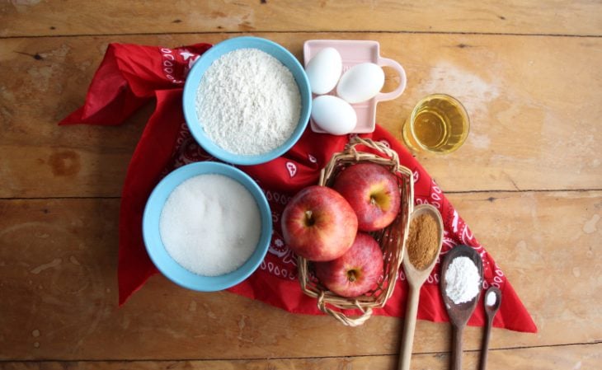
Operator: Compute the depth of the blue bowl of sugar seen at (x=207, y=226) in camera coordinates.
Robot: 25.0 inches.
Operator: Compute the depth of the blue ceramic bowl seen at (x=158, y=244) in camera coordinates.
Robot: 24.8 inches.
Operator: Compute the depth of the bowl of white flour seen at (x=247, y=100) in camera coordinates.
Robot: 24.5 inches.
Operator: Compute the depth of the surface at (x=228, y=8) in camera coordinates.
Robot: 27.2 inches.
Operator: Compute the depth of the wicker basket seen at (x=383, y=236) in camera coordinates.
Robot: 25.7 inches.
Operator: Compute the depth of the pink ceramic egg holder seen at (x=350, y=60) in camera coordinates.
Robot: 26.6 inches.
